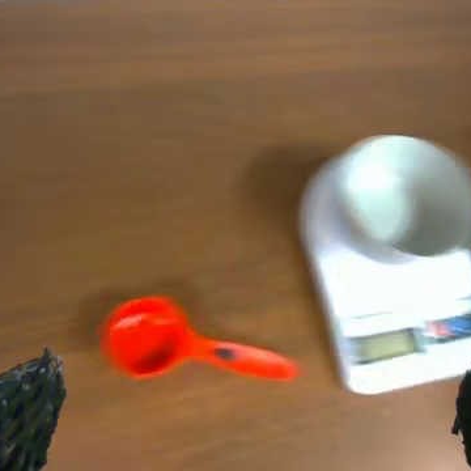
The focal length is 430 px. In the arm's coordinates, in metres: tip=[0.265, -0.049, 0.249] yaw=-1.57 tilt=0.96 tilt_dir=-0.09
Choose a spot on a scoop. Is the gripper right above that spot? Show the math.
Scoop: at (149, 338)
Going straight down, the gripper lands at: (221, 440)
Error right in the image ≈ -0.060 m
Error up in the image ≈ 0.070 m
Image right, in the arm's axes = (cos(yaw), sin(yaw)) = (cos(-1.57), sin(-1.57)) = (0.001, -1.000)
Image up, in the arm's axes = (-sin(yaw), cos(yaw)) = (1.000, 0.001)
Move = error right · image right + error up · image up = -0.060 · (0.001, -1.000) + 0.070 · (1.000, 0.001) = (0.070, 0.060) m
Target = tip + move = (0.265, -0.049) + (0.070, 0.060) = (0.335, 0.011) m
Distance to move = √(0.070² + 0.060²) = 0.092 m
Lined up (within 0.02 m)? 0.092 ≥ 0.02, so no
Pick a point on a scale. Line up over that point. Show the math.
Scale: at (414, 309)
Going straight down, the gripper lands at: (221, 440)
Error right in the image ≈ 0.163 m
Error up in the image ≈ 0.107 m
Image right, in the arm's axes = (cos(yaw), sin(yaw)) = (cos(-1.57), sin(-1.57)) = (0.001, -1.000)
Image up, in the arm's axes = (-sin(yaw), cos(yaw)) = (1.000, 0.001)
Move = error right · image right + error up · image up = 0.163 · (0.001, -1.000) + 0.107 · (1.000, 0.001) = (0.107, -0.163) m
Target = tip + move = (0.265, -0.049) + (0.107, -0.163) = (0.372, -0.212) m
Distance to move = √(0.107² + (-0.163)²) = 0.195 m
Already lined up (within 0.02 m)? 0.195 ≥ 0.02, so no
